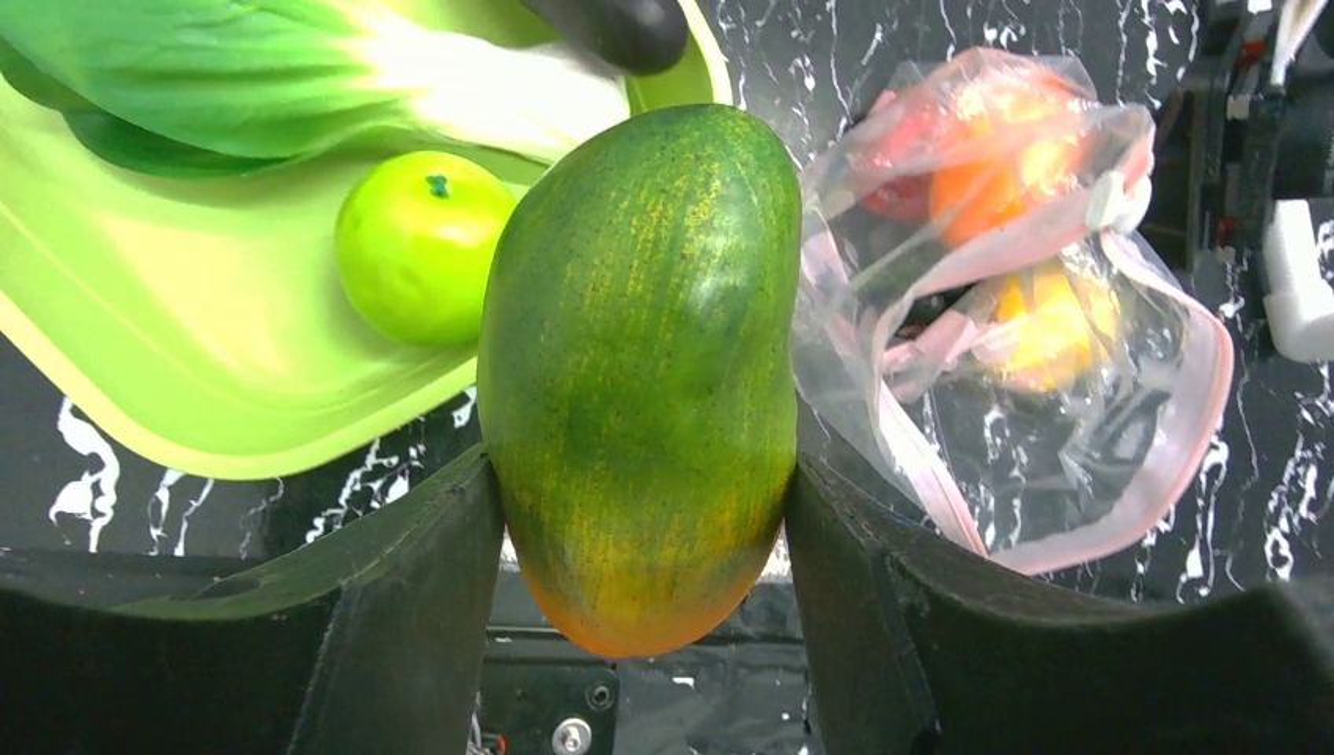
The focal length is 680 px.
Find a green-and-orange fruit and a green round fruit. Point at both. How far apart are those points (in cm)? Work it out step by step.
Green-and-orange fruit: pixel (637, 379), depth ≈ 11.0 cm
Green round fruit: pixel (412, 243), depth ≈ 25.3 cm
Gap across the image ≈ 10.2 cm
Depth gap = 25.3 - 11.0 = 14.3 cm
Straight-line distance = √(gap across the image² + depth gap²) = √(10.2² + 14.3²) = 17.6 cm
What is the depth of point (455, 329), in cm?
27.2
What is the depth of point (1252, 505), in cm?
46.2
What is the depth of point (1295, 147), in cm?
27.8
